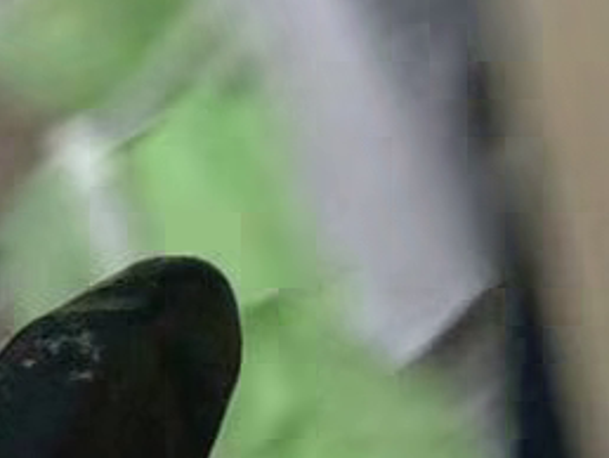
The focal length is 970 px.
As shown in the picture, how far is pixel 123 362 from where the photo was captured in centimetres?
7.5

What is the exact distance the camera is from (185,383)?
88 millimetres

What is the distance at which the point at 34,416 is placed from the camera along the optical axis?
2.70 inches

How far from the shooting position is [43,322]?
80mm

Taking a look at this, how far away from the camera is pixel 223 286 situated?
10.1cm
